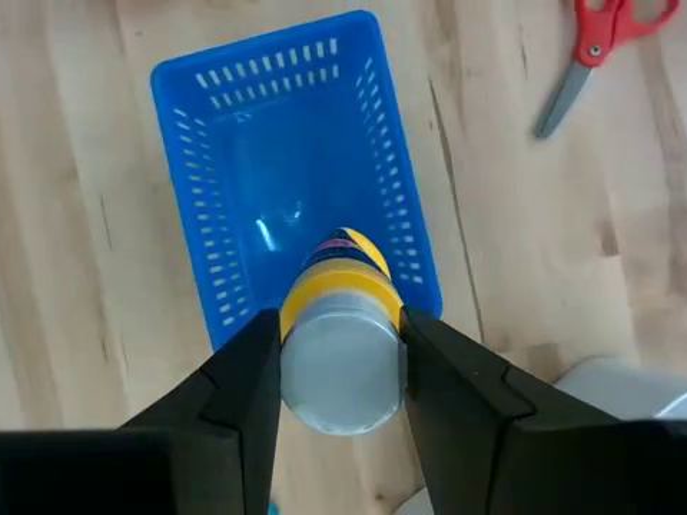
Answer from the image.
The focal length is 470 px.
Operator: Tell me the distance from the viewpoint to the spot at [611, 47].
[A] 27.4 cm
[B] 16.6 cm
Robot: [A]
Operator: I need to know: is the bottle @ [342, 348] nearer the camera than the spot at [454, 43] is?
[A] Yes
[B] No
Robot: [A]
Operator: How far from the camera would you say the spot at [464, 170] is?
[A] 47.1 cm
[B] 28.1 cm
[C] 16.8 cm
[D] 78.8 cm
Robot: [B]
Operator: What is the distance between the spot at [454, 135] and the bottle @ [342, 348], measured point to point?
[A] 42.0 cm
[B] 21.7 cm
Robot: [B]
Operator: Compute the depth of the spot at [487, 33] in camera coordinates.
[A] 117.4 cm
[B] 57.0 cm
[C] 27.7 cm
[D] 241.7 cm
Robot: [C]
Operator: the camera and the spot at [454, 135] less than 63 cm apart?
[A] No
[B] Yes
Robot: [B]
